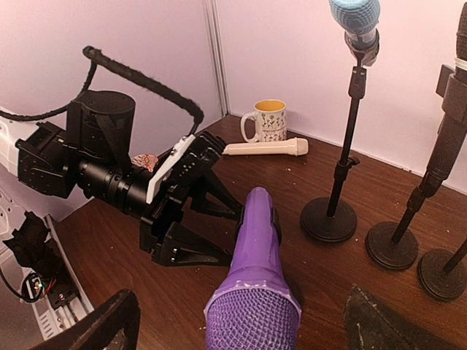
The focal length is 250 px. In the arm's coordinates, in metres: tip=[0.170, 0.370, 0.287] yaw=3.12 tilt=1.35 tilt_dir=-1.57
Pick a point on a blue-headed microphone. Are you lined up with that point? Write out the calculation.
Blue-headed microphone: pixel (354, 16)
Going straight down, the gripper lands at: (243, 313)
Error right in the picture ≈ 0.104 m
Error up in the picture ≈ 0.152 m
Picture right, in the arm's axes = (cos(yaw), sin(yaw)) = (cos(3.12), sin(3.12)) = (-1.000, 0.022)
Picture up, in the arm's axes = (-sin(yaw), cos(yaw)) = (-0.022, -1.000)
Move = error right × picture right + error up × picture up = 0.104 × (-1.000, 0.022) + 0.152 × (-0.022, -1.000) = (-0.107, -0.150) m
Target = tip + move = (0.170, 0.370) + (-0.107, -0.150) = (0.063, 0.220) m
Distance to move = √((-0.107)² + (-0.150)²) = 0.184 m
Lined up (within 0.02 m)? 0.184 ≥ 0.02, so no
